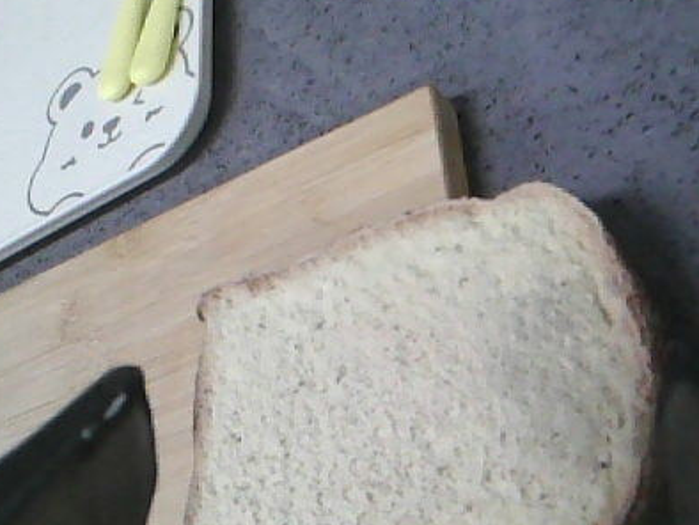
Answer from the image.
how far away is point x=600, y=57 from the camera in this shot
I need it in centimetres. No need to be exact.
The camera is 27 centimetres from point x=600, y=57.

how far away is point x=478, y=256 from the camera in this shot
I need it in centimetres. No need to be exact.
The camera is 23 centimetres from point x=478, y=256.

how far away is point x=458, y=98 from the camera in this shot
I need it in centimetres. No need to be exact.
The camera is 30 centimetres from point x=458, y=98.

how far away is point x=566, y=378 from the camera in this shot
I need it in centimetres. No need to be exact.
The camera is 20 centimetres from point x=566, y=378.

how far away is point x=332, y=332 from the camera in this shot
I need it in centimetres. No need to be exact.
The camera is 25 centimetres from point x=332, y=332.

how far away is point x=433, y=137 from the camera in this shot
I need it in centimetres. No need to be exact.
The camera is 28 centimetres from point x=433, y=137.

